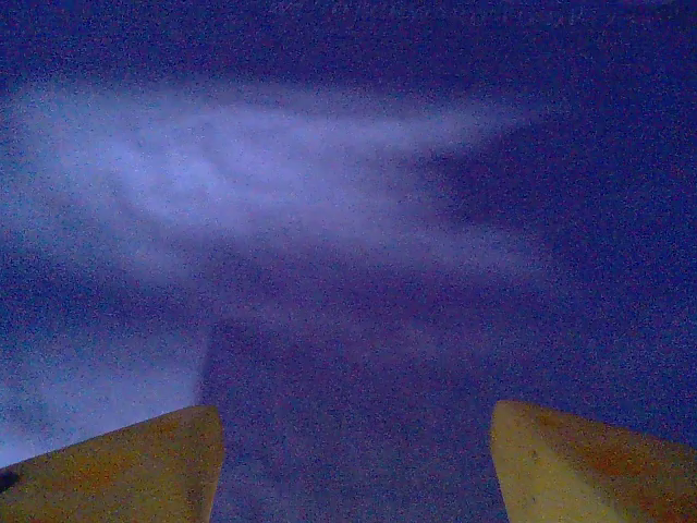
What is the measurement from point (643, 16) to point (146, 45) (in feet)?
0.744

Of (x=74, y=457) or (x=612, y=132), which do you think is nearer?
(x=74, y=457)

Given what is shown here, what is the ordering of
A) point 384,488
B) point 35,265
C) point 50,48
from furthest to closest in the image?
1. point 50,48
2. point 35,265
3. point 384,488

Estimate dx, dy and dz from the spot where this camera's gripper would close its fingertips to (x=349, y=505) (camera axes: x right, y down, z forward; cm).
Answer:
(-0.2, 3.0, 2.1)

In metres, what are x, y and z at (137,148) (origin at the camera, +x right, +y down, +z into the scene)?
(-0.089, -0.047, 0.176)

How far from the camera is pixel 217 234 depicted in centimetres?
15.5

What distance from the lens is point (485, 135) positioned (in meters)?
0.163

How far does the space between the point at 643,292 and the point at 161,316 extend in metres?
0.156

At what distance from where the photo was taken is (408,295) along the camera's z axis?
138 millimetres

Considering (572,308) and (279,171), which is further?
(279,171)

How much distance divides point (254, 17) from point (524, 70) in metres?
0.129

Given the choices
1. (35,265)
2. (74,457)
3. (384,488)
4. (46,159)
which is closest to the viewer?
(74,457)

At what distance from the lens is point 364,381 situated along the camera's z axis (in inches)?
5.05

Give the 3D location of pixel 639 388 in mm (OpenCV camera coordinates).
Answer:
(82, 36, 120)

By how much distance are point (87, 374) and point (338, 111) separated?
0.433ft

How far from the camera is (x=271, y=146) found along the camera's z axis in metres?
0.170

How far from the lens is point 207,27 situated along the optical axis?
0.206 meters

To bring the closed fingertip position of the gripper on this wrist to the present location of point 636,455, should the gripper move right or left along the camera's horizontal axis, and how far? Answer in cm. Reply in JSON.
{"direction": "right", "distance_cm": 4.5}

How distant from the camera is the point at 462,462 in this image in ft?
0.382

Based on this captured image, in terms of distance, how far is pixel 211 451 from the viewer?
88 mm

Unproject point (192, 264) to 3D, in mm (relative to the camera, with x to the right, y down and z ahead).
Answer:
(-57, 1, 150)

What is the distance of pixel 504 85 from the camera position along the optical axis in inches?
6.79

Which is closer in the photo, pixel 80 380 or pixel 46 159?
pixel 80 380

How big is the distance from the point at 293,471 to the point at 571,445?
78mm

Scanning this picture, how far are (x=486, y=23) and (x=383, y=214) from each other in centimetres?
10.9

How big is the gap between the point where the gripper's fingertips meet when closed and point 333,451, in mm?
34

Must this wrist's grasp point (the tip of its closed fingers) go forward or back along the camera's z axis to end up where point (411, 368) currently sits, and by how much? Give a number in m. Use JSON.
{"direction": "forward", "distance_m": 0.035}
